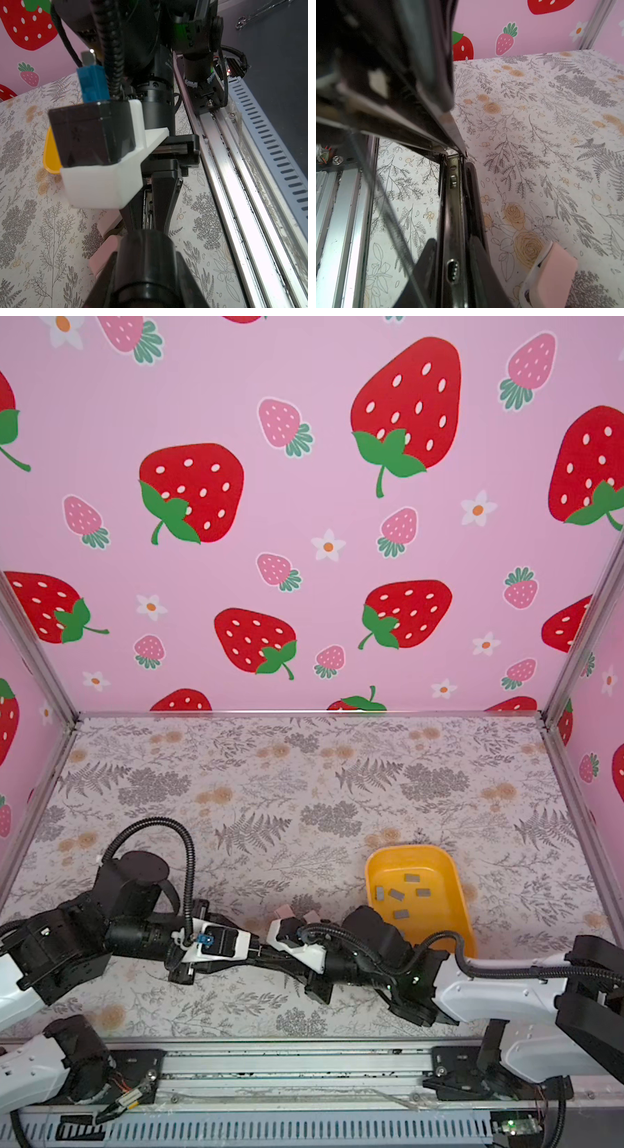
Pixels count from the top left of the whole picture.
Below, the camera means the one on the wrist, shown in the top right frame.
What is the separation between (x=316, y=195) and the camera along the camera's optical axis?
216 mm

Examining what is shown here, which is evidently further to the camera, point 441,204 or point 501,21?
point 501,21

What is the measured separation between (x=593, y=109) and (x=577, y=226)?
28.1cm

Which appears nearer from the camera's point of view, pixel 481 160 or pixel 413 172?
pixel 413 172

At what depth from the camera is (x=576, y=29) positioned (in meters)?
0.657

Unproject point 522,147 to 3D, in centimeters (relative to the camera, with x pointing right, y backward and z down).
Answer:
(9.0, -31.3, -1.2)

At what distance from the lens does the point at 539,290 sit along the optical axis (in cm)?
15.0

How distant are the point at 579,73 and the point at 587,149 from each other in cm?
30.5

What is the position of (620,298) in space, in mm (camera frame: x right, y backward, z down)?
(147, -190, 133)

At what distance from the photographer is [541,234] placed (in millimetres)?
221

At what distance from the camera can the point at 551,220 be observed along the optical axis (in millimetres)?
233

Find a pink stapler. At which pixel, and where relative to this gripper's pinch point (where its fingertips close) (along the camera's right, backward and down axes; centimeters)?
(553, 277), offset (8.2, -6.6, 5.2)

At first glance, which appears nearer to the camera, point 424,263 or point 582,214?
point 424,263

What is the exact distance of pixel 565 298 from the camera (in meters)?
0.151

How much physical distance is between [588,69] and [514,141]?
0.406 m

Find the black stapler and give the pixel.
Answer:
(453, 199)

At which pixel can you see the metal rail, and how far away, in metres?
[337,213], 0.208 metres

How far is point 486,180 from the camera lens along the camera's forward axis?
261 millimetres

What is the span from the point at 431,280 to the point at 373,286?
150mm

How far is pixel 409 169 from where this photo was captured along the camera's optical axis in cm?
26.1
